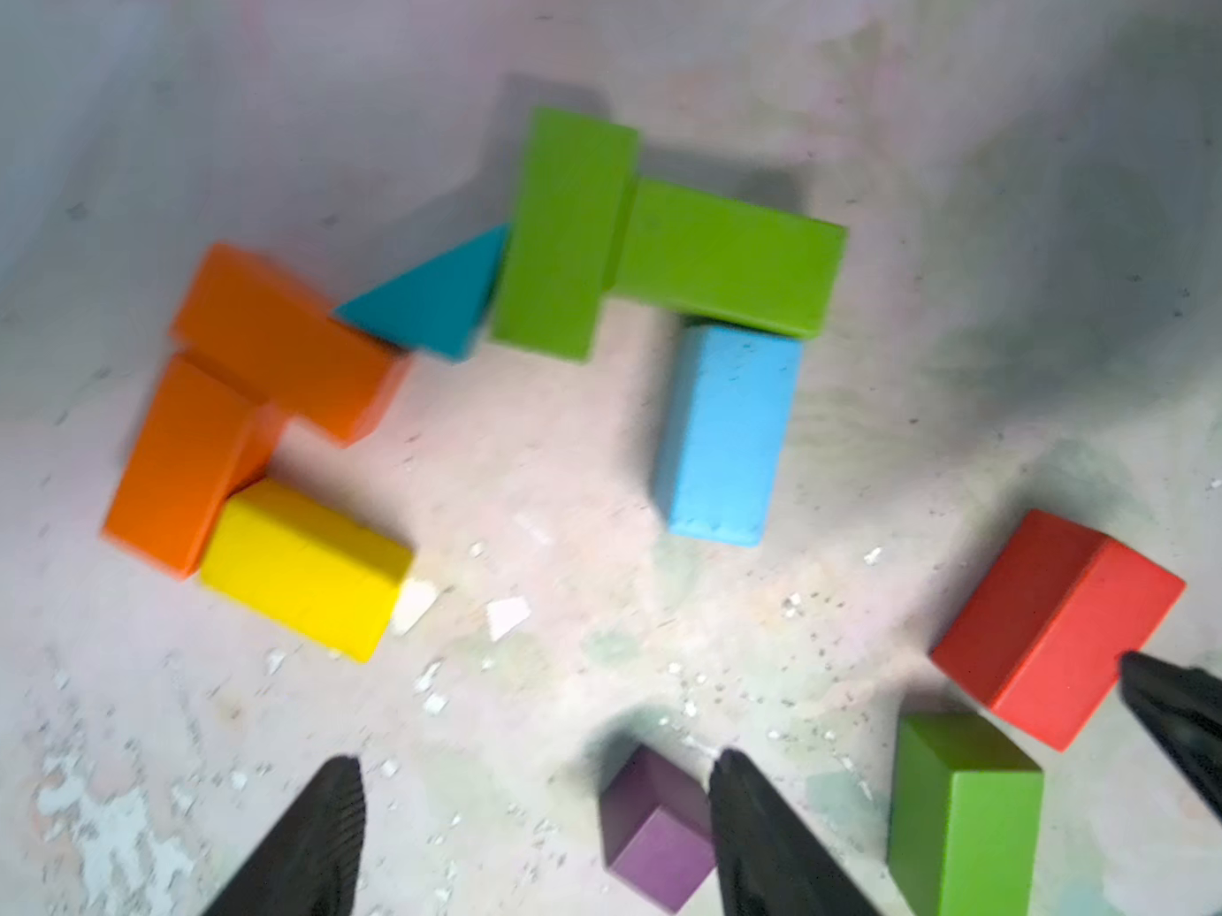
I'm curious how long the yellow brick at (296, 560) is. Use inches. Answer: around 2.3 inches
